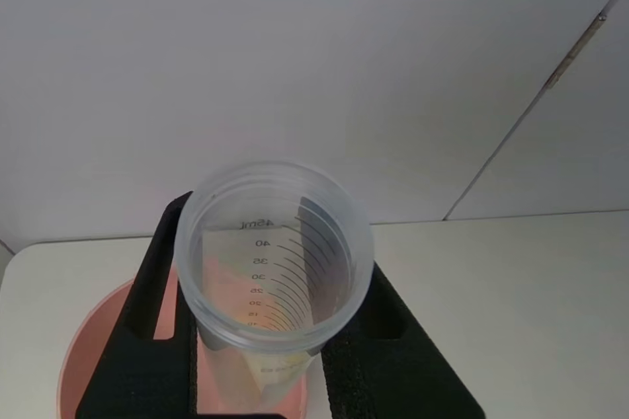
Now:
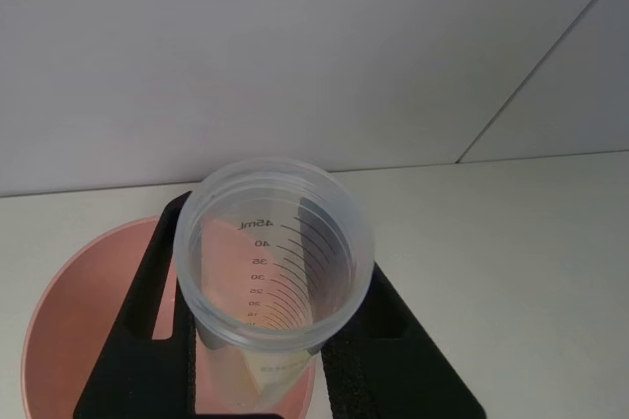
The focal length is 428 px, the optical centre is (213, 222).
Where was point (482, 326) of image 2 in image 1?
[469, 370]
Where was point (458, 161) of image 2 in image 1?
[445, 218]
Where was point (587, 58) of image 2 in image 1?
[547, 136]
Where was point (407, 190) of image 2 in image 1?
[400, 243]
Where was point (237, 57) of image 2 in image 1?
[245, 136]
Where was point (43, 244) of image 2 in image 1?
[74, 286]
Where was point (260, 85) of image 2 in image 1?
[265, 157]
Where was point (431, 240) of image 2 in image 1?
[422, 289]
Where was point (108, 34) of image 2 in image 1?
[140, 120]
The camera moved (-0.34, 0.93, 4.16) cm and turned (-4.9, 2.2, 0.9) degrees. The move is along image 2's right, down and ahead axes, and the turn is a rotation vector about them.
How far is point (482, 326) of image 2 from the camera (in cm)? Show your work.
In image 1: (469, 370)
Lens distortion: small
Corrected for the turn = (469, 370) rotated by (4.9, -2.2, -0.9) degrees = (443, 324)
Disparity in x = 443 - 482 = -39 px
Pixels from centre = 443 - 213 = 230 px
Depth = (focal length · move right - pixels from centre · move ahead) / disparity = (428 · (-0.34) - 230 · 4.16) / (-39) = (-145.52 - 956.8) / (-39) = -1102.32 / (-39) = 28.3 cm
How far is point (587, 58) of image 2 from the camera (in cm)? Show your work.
In image 1: (547, 136)
Lens distortion: small
Corrected for the turn = (547, 136) rotated by (4.9, -2.2, -0.9) degrees = (526, 95)
Disparity in x = 526 - 587 = -61 px
Pixels from centre = 526 - 213 = 313 px
Depth = (focal length · move right - pixels from centre · move ahead) / disparity = (428 · (-0.34) - 313 · 4.16) / (-61) = (-145.52 - 1302.08) / (-61) = -1447.6 / (-61) = 23.7 cm
